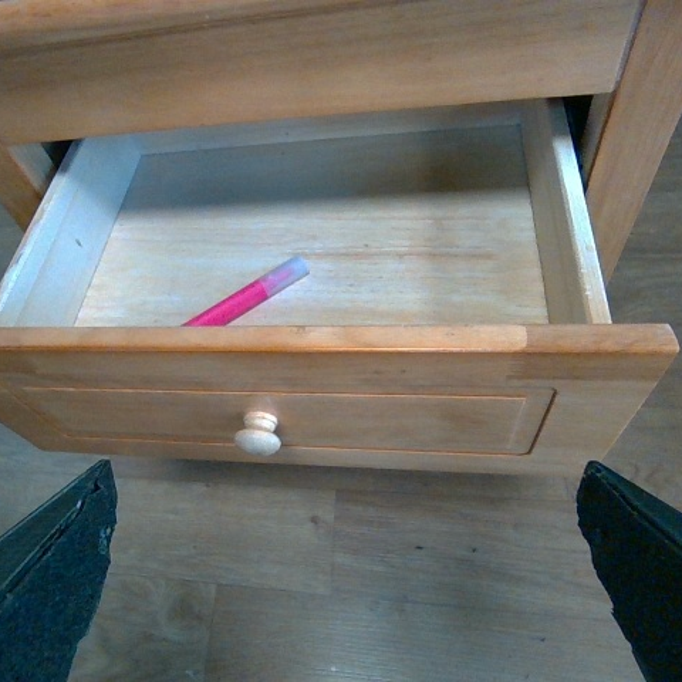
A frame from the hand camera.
the pink marker at (x=246, y=296) lateral offset = 39 mm left
the pink marker at (x=246, y=296) observed depth = 392 mm
lateral gap to the pulled-out drawer at (x=289, y=343) = 8 mm left
